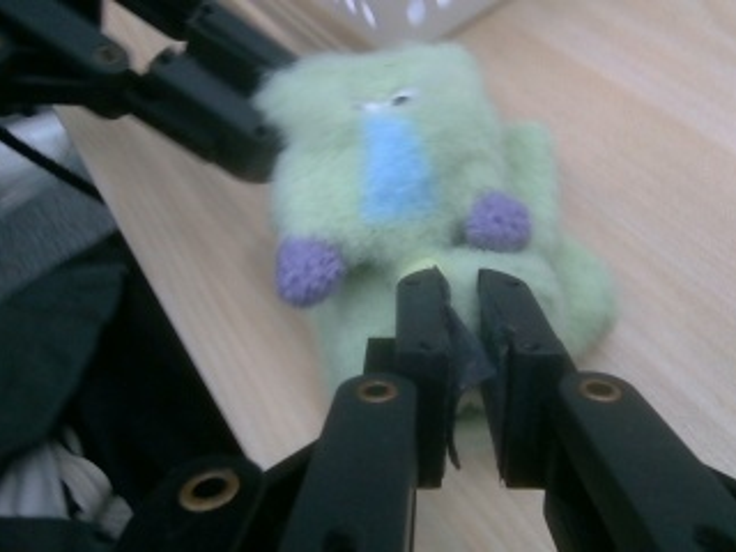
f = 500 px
Operator: If I'm looking through this camera, how far away is point (576, 152)?
Robot: ~17.9 cm
Operator: If I'm looking through this camera, how far away is point (307, 90)?
Robot: ~12.0 cm
Operator: If I'm looking through this camera, how far away is point (695, 155)?
Robot: ~16.7 cm
Operator: If I'm looking through this camera, how far away is point (311, 369)?
Robot: ~16.2 cm
Operator: If I'm looking through this camera, how far away is point (54, 189)?
Robot: ~127.2 cm
Operator: If I'm looking through this camera, how far away is point (707, 83)?
Robot: ~18.1 cm
Operator: What's the camera's distance to point (10, 155)?
Robot: ~133.9 cm
Operator: How far does point (54, 189) sit from point (307, 90)?
Robot: ~138.0 cm
